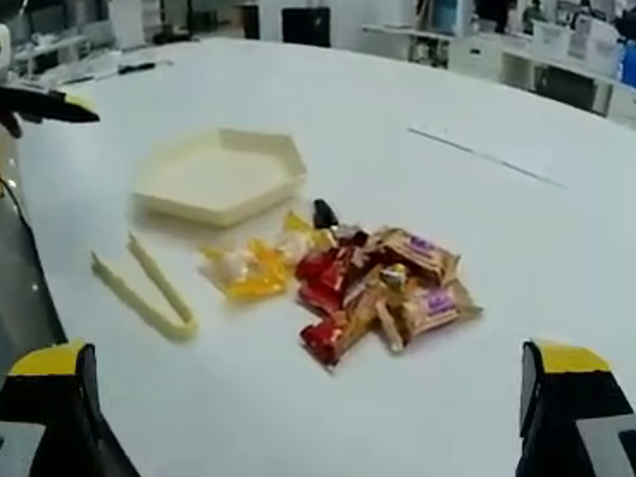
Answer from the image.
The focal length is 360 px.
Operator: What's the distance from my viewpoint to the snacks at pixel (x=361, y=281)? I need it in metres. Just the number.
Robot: 0.29
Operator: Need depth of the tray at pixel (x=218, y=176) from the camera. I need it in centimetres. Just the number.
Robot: 44
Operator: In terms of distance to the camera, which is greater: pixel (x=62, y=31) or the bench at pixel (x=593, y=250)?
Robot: pixel (x=62, y=31)
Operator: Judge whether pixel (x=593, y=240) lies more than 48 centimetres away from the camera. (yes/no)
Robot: no
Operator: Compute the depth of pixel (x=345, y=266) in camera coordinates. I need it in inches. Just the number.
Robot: 12
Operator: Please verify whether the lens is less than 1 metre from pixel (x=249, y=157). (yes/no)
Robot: yes
